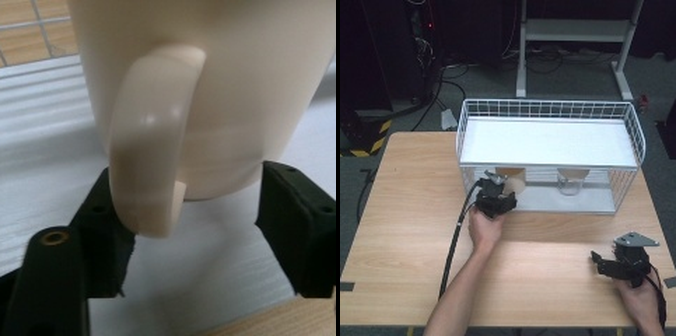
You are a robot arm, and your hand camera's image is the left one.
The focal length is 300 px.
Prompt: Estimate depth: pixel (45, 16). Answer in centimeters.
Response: It's 21.2 centimeters away.

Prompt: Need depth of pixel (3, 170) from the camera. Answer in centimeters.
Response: About 13.3 centimeters from the camera.

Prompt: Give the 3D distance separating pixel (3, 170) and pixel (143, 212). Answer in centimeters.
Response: Around 9.9 centimeters.

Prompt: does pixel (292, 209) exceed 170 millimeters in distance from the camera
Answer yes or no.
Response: No

